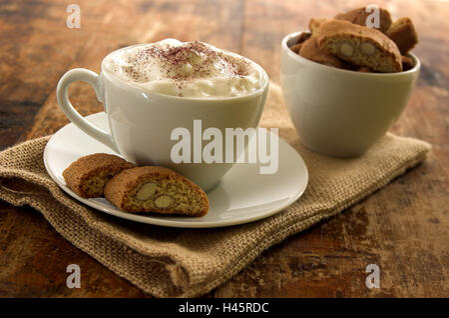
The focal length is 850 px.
In this image, the white bowl at column 341, row 102 is behind the cantuccini biscuit at column 156, row 192 by roughly 102 mm.
The white saucer at column 224, row 198 has a depth from the camera of 509 mm.
Weighing the surface at column 409, row 179 against the white cup at column 159, row 120 for camera distance, the nearer is the white cup at column 159, row 120.
The depth of the cappuccino at column 185, row 69 is 485 mm.
Along the camera's viewing axis, the surface at column 85, row 253 is 460 mm out.
Measured from the camera, the surface at column 180, row 187 is 473 mm away.
